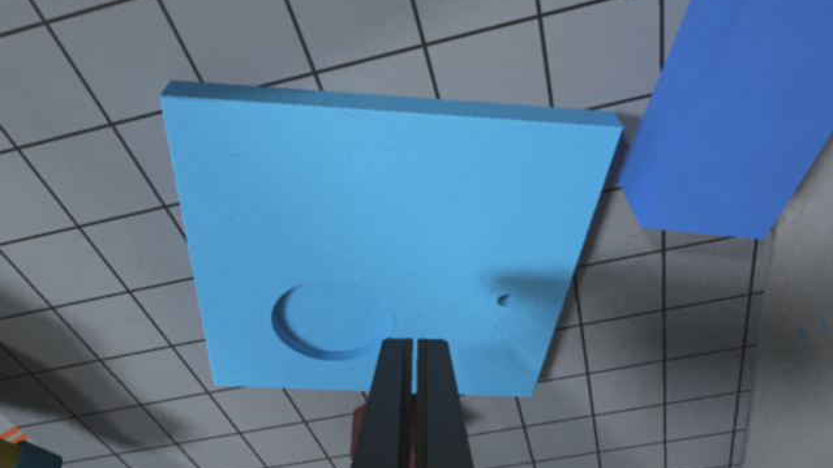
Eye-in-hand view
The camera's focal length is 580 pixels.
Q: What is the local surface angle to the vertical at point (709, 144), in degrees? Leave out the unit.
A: 90
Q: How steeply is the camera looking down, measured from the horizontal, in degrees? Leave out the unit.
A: 50
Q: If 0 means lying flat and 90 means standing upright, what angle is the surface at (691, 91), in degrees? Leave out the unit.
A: 90
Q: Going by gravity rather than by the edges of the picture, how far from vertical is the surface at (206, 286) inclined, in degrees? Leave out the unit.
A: 90
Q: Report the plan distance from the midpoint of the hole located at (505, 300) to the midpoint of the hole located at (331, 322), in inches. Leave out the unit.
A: 2
